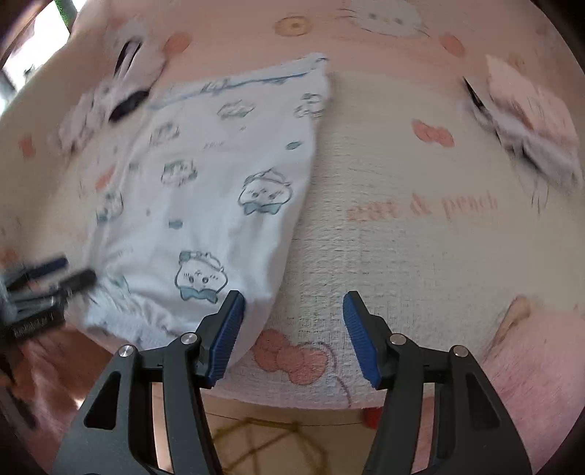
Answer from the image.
Estimate the distance from the camera to point column 223, row 94.
Answer: Approx. 24.5 cm
Estimate the distance that separates point column 314, row 280 and point column 340, row 139.
Answer: Approx. 13.6 cm
Which is nearest the camera out of point column 340, row 139 and point column 314, row 280?
Answer: Point column 314, row 280
Compared to point column 351, row 145, how much farther from the lens is point column 282, row 52?
Answer: Approx. 8.3 cm
Could you estimate how far point column 290, row 299 is from the camera?
Answer: Approx. 15.1 cm
